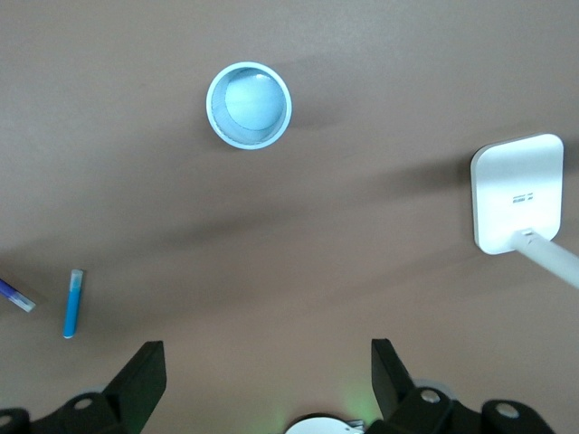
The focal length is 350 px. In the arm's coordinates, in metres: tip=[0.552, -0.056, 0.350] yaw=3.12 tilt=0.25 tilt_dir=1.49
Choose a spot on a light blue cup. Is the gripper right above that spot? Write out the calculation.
Light blue cup: at (248, 95)
Spot straight below the gripper: (284, 169)
Error right in the image ≈ -0.045 m
Error up in the image ≈ 0.100 m
Image right, in the arm's axes = (cos(yaw), sin(yaw)) = (cos(3.12), sin(3.12)) = (-1.000, 0.022)
Image up, in the arm's axes = (-sin(yaw), cos(yaw)) = (-0.022, -1.000)
Move = error right * image right + error up * image up = -0.045 * (-1.000, 0.022) + 0.100 * (-0.022, -1.000) = (0.043, -0.101) m
New position = tip + move = (0.552, -0.056) + (0.043, -0.101) = (0.595, -0.157) m
Distance to move = sqrt(0.043^2 + (-0.101)^2) = 0.110 m
Lined up (within 0.02 m)? 0.110 >= 0.02, so no
